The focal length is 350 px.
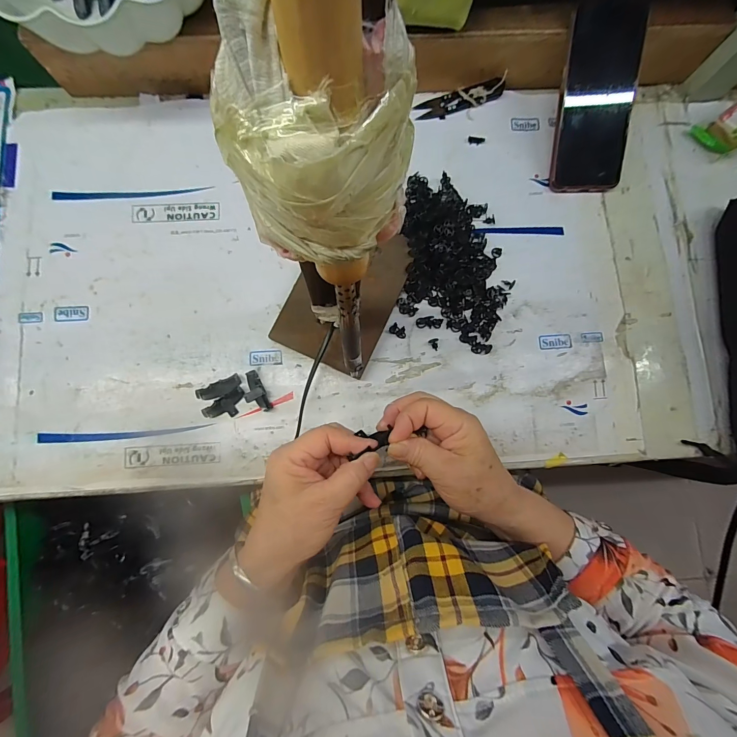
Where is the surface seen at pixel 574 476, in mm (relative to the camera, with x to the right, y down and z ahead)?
(724, 380, 1237)

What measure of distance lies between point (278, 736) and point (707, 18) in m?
0.711

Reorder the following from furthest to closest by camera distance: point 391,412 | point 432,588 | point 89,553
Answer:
point 89,553 → point 391,412 → point 432,588

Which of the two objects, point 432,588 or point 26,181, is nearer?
point 432,588

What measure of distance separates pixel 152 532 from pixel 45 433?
0.261 meters

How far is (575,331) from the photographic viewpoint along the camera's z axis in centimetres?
36.7

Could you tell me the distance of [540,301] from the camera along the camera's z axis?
0.372 m

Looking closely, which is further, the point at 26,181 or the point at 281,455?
the point at 26,181

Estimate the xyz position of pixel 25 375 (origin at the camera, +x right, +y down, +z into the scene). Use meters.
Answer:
(-0.342, 0.007, 0.351)

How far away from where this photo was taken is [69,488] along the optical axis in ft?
1.115

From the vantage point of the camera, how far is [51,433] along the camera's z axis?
34.4 centimetres

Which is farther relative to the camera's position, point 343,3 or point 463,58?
point 463,58

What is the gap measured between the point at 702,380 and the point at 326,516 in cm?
40.7

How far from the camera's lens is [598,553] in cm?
27.2

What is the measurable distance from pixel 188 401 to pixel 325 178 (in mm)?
319

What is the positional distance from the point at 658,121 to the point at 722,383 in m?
0.313

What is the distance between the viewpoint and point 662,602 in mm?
259

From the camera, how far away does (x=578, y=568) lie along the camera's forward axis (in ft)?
0.881

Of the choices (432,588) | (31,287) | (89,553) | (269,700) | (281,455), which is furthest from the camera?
(89,553)

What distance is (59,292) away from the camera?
361 mm

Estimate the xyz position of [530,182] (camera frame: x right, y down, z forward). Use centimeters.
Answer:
(18.3, -21.0, 39.8)

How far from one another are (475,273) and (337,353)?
16.5 cm

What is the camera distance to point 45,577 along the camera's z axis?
55.3cm
